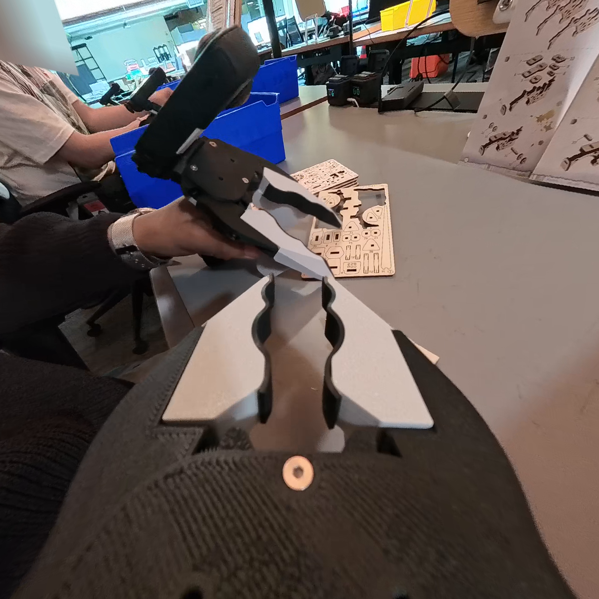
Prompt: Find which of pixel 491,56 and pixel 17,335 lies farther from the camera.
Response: pixel 491,56

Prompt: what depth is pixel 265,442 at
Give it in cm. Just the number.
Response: 16.2

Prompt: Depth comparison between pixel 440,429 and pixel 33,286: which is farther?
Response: pixel 33,286

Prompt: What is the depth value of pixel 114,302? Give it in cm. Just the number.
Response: 135.0

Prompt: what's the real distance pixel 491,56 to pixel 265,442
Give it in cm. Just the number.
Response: 273.7

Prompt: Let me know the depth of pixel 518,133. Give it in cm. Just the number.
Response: 28.3

